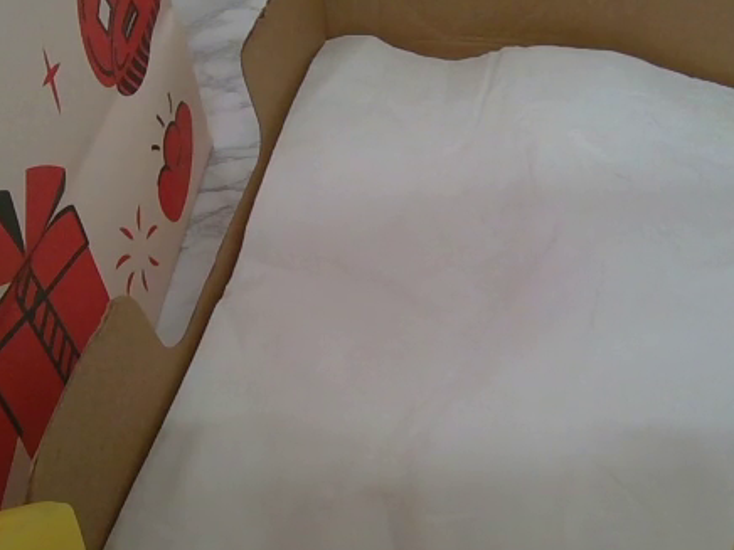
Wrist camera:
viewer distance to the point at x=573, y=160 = 194 millimeters
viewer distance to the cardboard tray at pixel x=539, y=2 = 219 millimeters
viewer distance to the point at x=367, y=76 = 224 millimeters
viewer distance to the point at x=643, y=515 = 129 millimeters
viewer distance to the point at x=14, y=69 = 127 millimeters
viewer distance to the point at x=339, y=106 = 214 millimeters
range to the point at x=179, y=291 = 204 millimeters
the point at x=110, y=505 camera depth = 133 millimeters
